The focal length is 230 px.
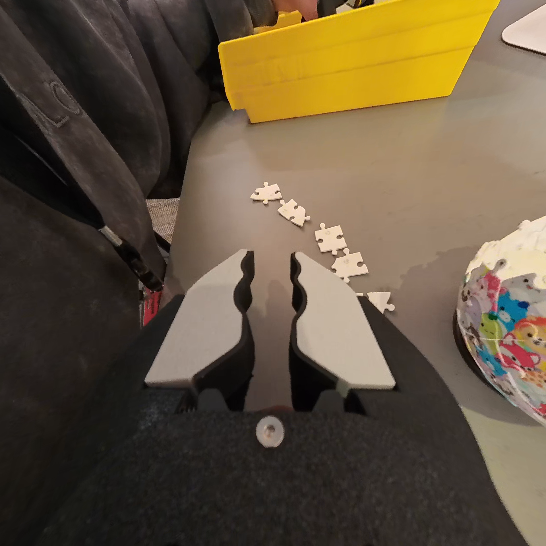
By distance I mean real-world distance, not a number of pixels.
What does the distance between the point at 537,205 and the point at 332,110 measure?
10.01 inches

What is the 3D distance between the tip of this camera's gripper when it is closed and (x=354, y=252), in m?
0.118

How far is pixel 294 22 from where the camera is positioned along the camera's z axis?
367 millimetres

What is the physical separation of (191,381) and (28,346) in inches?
6.08

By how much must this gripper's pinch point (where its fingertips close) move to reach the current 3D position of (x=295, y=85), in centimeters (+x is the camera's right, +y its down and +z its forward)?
(2.9, -23.1, 15.1)

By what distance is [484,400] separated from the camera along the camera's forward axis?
15.7 centimetres

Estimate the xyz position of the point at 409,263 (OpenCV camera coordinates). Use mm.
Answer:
(125, -9, 210)

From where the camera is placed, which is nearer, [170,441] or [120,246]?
[170,441]

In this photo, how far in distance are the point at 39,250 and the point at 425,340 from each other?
0.947ft

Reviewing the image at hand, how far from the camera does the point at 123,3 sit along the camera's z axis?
0.292m

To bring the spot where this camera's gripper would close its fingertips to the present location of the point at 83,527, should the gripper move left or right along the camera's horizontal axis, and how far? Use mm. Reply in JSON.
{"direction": "left", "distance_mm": 30}

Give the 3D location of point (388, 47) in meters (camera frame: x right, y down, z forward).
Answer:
(0.124, -0.243, 0.246)

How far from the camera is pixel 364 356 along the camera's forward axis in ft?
0.229

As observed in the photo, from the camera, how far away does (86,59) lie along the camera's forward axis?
215 millimetres

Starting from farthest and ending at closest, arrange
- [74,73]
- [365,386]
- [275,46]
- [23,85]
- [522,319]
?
[275,46] → [74,73] → [23,85] → [522,319] → [365,386]

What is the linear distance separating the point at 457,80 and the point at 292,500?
17.61 inches

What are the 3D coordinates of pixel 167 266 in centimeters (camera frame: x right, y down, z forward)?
(-12.6, -0.8, 27.5)

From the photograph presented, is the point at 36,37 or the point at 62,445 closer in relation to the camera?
the point at 62,445

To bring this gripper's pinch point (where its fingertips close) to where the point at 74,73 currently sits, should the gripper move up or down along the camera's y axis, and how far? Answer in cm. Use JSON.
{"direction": "up", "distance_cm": 17.6}

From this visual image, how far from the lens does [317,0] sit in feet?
0.909

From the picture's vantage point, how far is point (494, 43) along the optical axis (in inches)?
12.04

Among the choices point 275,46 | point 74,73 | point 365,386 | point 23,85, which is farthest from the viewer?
point 275,46

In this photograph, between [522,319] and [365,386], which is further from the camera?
[522,319]

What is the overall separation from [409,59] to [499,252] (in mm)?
271

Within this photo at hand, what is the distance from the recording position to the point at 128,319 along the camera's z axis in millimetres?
220

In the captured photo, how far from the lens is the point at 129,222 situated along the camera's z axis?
0.220m

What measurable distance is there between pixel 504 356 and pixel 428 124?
0.940 ft
